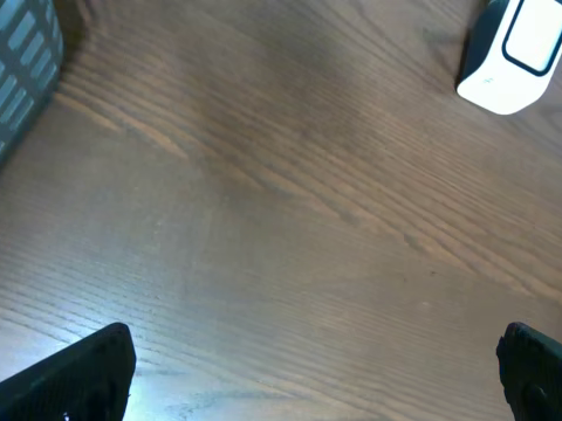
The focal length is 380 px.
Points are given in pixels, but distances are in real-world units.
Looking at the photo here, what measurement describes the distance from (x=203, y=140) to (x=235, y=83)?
0.068 metres

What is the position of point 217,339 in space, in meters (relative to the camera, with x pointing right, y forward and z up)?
(-0.059, 0.358, -0.120)

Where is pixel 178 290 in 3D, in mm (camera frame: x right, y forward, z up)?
(-92, 354, -73)

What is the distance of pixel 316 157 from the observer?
1.306 feet

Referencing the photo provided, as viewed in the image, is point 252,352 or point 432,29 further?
point 432,29

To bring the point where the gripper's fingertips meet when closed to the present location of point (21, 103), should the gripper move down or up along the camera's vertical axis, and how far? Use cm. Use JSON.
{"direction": "up", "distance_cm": 10.8}

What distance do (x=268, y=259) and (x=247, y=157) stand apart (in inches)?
4.03

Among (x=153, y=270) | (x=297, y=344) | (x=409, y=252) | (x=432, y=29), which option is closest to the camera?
(x=153, y=270)

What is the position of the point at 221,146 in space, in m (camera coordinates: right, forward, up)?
(-0.057, 0.375, 0.062)

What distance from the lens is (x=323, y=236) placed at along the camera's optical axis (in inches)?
15.44

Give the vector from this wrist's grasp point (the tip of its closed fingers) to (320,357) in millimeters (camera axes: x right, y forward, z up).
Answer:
(33, 285, -114)

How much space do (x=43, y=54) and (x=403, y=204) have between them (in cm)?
34.8

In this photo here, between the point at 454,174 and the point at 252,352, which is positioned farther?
the point at 454,174

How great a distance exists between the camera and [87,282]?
1.104ft

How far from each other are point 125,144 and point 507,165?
44.2 centimetres

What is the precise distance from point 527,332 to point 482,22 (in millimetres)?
476

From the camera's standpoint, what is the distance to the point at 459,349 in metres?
0.421

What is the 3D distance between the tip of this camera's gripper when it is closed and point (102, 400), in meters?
0.048

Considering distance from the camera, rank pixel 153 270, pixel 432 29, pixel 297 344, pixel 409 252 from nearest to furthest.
pixel 153 270 → pixel 297 344 → pixel 409 252 → pixel 432 29

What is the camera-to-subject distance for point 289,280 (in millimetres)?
380

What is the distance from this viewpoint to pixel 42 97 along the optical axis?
1.003ft

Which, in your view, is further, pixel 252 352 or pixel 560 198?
pixel 560 198

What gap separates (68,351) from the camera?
7.9 centimetres

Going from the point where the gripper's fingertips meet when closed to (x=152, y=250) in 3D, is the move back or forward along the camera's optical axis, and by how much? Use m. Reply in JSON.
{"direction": "forward", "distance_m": 0.256}

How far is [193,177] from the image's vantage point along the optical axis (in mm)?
366

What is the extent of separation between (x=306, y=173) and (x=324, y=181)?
0.072ft

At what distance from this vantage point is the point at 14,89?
0.255 meters
